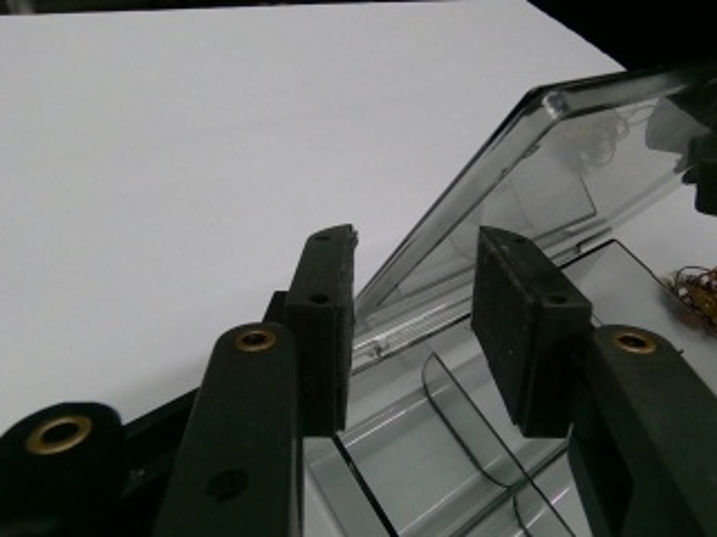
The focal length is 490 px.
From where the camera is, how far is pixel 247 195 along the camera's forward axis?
0.891 ft

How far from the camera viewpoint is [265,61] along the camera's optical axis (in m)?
0.363

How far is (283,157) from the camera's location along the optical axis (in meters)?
0.298

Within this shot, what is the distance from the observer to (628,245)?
0.318 meters

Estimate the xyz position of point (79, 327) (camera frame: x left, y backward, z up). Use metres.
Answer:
(0.114, -0.204, -0.024)

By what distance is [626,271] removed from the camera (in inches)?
9.48

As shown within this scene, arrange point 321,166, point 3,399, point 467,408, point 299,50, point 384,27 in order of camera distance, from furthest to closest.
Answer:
point 384,27
point 299,50
point 321,166
point 467,408
point 3,399

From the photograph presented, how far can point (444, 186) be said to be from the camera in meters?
0.314

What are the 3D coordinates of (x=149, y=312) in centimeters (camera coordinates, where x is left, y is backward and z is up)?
(9.0, -21.5, -1.9)

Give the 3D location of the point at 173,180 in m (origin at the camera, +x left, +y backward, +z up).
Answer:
(0.099, -0.267, 0.048)

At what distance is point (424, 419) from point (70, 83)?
28.2cm

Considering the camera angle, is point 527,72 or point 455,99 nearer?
point 455,99

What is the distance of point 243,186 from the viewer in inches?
10.83

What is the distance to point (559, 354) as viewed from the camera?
6.7 centimetres

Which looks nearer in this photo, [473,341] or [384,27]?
[473,341]

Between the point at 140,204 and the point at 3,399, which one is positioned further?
the point at 140,204

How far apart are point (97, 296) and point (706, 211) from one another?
256 mm

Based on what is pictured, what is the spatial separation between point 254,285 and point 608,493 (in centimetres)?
19.2

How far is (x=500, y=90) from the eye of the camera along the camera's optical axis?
41.9cm

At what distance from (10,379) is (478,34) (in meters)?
0.480

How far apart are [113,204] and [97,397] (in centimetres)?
10.3

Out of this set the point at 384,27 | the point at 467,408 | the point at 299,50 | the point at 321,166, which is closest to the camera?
the point at 467,408

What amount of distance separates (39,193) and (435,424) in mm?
217
